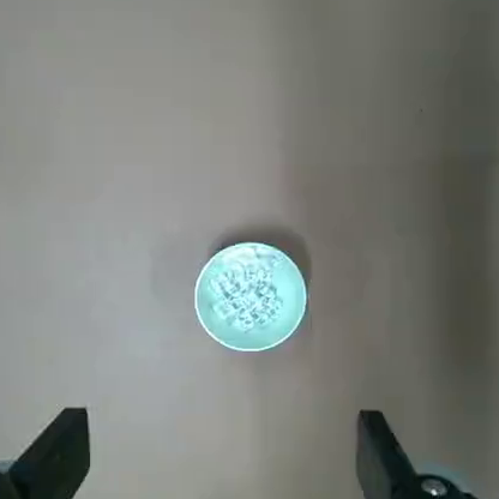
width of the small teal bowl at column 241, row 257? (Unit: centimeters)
About 13.8 centimeters, judging by the image.

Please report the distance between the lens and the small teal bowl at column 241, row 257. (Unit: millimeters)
The depth is 589 millimeters.

